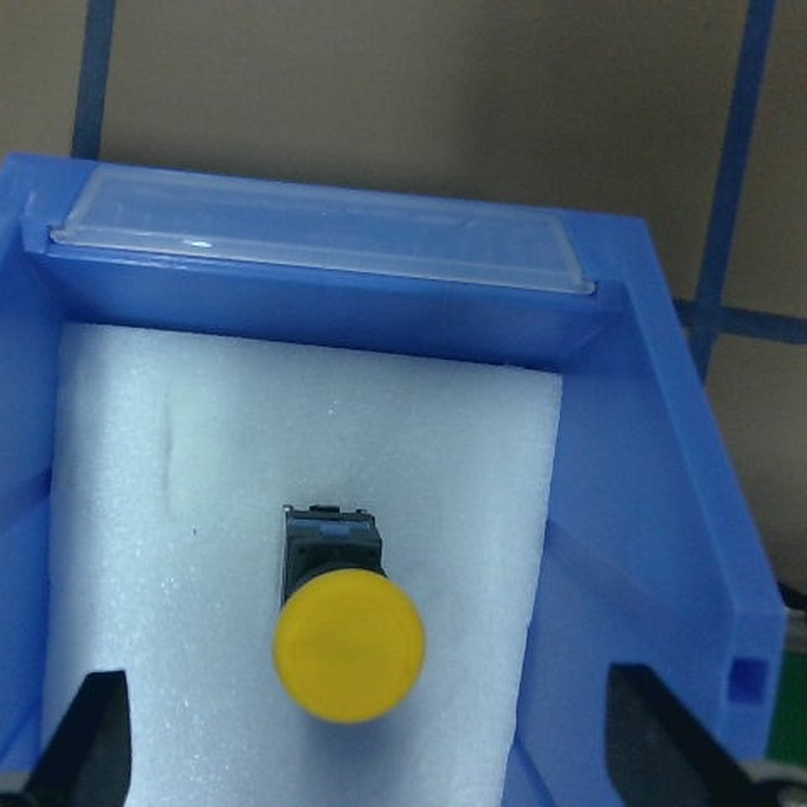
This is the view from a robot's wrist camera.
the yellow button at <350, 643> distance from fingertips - 3.2 centimeters
